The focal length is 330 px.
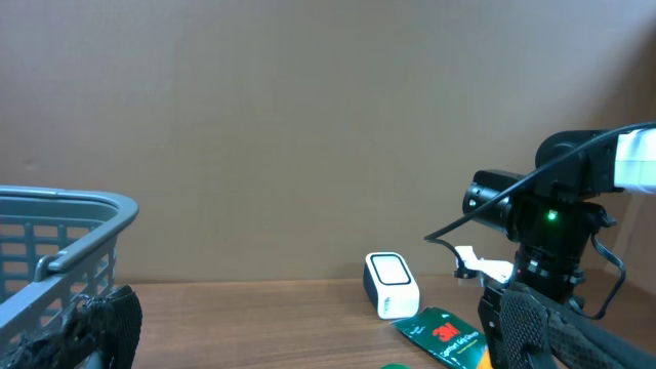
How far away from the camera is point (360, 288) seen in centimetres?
75.1

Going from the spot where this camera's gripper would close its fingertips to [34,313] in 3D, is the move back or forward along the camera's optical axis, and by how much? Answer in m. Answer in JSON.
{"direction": "forward", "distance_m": 0.115}

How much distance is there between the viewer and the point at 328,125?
0.676m

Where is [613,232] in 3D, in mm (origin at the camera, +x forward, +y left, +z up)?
(943, -815, -134)

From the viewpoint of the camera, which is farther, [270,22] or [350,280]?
[350,280]

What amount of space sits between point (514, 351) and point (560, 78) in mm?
880

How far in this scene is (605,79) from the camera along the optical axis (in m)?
0.783

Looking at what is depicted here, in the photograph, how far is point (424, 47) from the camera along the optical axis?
2.201 feet

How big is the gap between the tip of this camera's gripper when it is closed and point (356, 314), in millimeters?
608

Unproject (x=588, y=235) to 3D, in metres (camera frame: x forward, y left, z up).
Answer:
(0.335, -0.264, -0.051)

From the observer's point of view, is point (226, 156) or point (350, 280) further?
point (350, 280)

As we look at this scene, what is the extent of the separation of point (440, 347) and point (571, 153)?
404 millimetres

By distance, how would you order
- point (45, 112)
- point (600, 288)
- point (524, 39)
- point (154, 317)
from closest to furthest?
point (154, 317) → point (45, 112) → point (524, 39) → point (600, 288)

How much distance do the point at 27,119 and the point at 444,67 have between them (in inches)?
30.70

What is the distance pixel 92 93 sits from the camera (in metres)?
0.572

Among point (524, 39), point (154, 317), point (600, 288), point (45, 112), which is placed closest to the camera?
point (154, 317)

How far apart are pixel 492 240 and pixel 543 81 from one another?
396 mm

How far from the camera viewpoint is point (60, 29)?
537 millimetres

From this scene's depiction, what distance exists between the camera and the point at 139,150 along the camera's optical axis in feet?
2.016

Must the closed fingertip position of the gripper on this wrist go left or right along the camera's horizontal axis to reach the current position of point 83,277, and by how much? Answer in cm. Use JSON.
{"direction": "left", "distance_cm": 21.3}

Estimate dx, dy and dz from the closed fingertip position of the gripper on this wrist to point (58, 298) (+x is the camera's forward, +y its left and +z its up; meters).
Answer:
(0.152, 0.202, -0.051)

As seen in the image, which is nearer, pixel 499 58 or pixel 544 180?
pixel 544 180

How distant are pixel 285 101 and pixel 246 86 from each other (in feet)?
0.254

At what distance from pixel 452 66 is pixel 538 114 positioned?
0.258 m

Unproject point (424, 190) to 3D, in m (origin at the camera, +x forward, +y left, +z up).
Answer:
(0.766, -0.220, -0.011)

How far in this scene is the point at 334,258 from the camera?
768 millimetres

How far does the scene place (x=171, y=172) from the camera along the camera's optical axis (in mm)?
638
